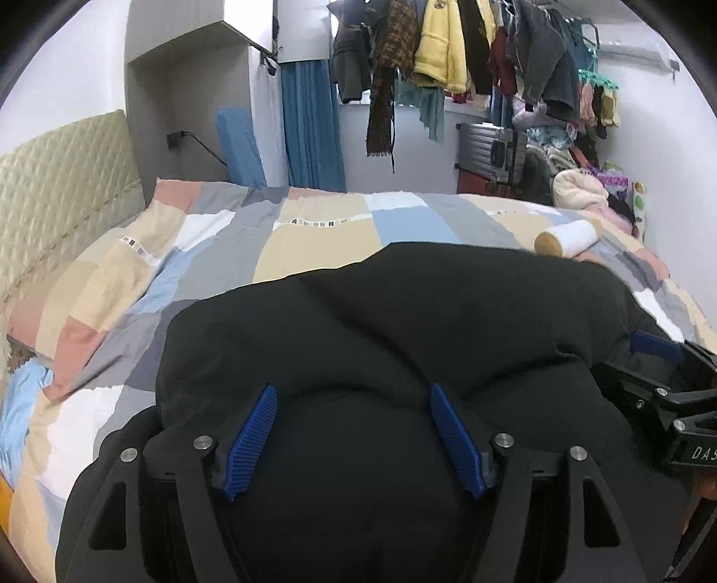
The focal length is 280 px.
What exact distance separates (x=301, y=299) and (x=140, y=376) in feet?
0.97

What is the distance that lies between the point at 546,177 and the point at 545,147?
27.0 cm

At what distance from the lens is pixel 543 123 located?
129.6 cm

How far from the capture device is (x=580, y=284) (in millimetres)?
143

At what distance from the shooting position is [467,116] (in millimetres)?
1705

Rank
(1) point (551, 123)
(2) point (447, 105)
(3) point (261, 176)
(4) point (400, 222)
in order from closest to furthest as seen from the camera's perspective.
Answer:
(4) point (400, 222) → (3) point (261, 176) → (1) point (551, 123) → (2) point (447, 105)

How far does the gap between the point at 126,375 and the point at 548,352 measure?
17.63 inches

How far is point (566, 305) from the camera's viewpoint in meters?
0.13

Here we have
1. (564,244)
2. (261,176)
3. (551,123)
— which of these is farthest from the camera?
(551,123)

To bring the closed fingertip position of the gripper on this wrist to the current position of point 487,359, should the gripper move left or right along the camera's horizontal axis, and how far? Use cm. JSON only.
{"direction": "right", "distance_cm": 6.2}

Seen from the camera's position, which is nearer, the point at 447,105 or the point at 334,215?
the point at 334,215

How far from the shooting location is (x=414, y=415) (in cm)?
11.5

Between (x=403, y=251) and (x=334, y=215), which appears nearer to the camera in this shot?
(x=403, y=251)

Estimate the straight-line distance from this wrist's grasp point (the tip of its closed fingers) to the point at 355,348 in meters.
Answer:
0.02

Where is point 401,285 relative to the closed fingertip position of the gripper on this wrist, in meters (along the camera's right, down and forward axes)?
(0.025, -0.049, 0.013)

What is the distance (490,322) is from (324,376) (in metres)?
0.08

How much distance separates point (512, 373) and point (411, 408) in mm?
50

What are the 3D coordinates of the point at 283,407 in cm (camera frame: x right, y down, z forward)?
(-3.3, 4.4, 12.1)

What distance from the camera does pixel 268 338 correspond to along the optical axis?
0.14 m

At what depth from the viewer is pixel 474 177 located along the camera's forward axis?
1.79 meters

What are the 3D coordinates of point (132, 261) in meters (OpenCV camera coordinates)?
(-0.481, -0.112, 0.446)

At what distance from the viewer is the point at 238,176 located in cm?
86.4

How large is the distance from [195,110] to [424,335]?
1523 millimetres

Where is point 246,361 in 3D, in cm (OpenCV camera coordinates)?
(-5.5, 2.4, 13.1)

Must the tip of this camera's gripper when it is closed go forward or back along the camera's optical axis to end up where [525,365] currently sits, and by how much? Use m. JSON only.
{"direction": "back", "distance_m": 0.022}

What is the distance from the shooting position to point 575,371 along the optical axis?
10.8 centimetres

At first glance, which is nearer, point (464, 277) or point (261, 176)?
point (464, 277)
